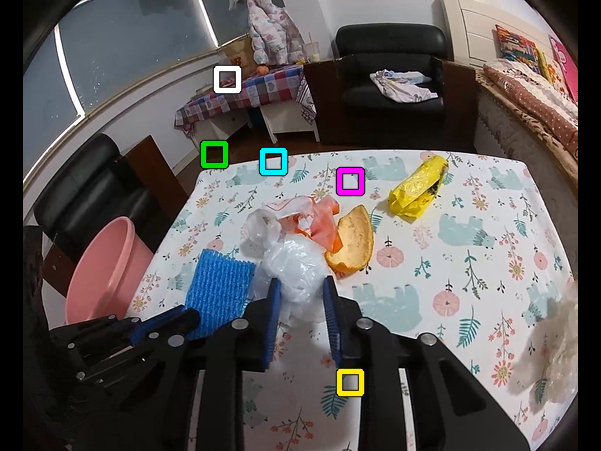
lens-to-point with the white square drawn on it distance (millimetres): 1464
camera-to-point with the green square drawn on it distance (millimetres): 1740
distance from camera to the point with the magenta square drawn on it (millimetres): 237
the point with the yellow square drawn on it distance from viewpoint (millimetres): 111
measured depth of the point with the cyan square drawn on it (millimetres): 289
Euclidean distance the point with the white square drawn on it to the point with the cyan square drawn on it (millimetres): 1804
